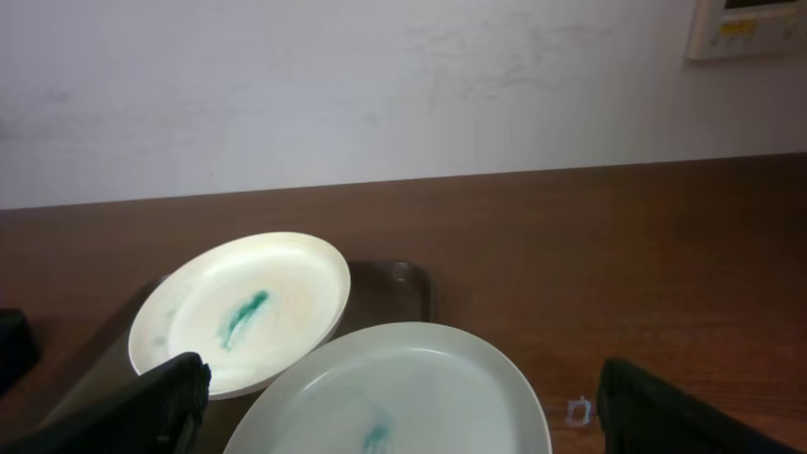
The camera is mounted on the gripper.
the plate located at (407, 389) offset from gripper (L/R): Right by 0.005 m
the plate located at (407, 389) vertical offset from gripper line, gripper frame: Down by 0.145 m
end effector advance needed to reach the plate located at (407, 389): 0.135 m
